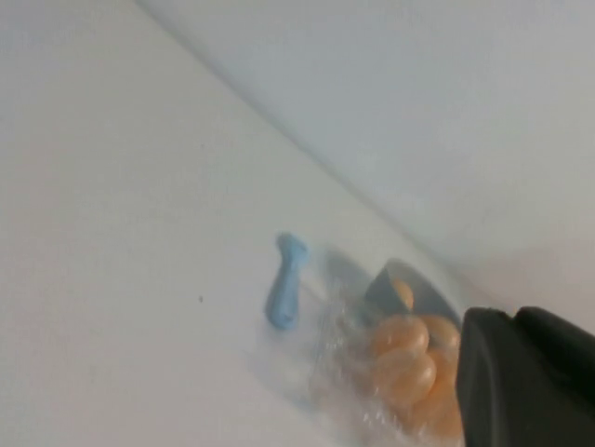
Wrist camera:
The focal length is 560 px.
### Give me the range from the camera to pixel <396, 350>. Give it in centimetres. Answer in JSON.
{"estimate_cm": 48.0}

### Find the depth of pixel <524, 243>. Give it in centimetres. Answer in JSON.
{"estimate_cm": 91.7}

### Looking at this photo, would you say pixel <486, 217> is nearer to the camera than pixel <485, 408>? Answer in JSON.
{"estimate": false}

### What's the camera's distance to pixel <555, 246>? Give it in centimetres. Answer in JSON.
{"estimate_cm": 91.6}

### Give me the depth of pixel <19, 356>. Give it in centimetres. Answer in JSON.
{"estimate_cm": 27.5}

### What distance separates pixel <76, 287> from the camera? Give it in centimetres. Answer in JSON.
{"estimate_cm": 32.6}

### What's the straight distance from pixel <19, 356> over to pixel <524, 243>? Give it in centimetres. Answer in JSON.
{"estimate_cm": 81.3}

